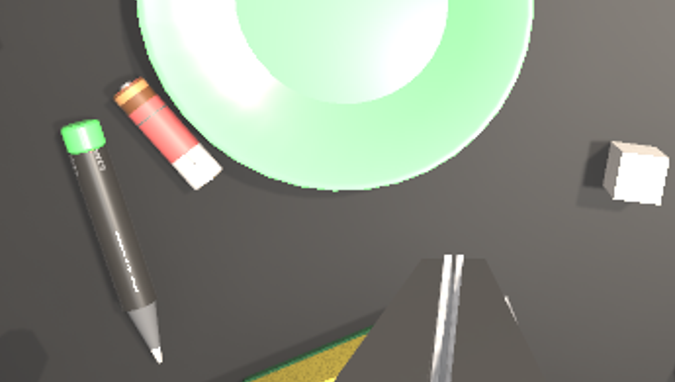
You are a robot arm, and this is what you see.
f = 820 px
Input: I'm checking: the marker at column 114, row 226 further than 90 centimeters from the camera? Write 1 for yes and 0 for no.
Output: 0
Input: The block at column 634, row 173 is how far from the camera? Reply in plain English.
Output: Roughly 33.3 centimeters from the viewpoint.
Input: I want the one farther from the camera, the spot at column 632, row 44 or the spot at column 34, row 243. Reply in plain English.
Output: It's the spot at column 34, row 243.
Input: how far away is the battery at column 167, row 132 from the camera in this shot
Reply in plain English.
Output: It's 35.4 centimeters away.
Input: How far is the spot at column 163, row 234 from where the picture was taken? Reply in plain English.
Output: I'd say 38.3 centimeters.
